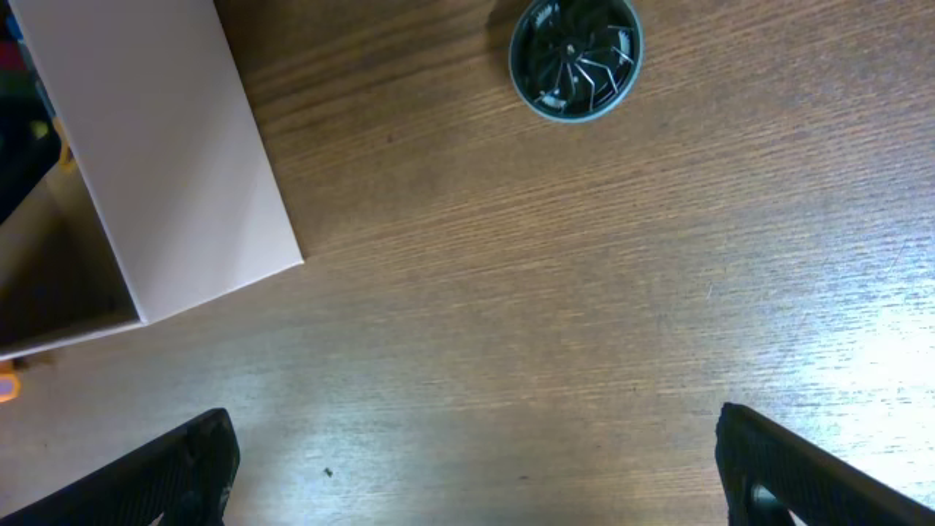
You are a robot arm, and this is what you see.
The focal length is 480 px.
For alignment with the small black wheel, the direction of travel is right.
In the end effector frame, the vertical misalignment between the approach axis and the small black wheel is 72 millimeters up.
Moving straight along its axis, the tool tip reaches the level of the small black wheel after 129 millimeters.
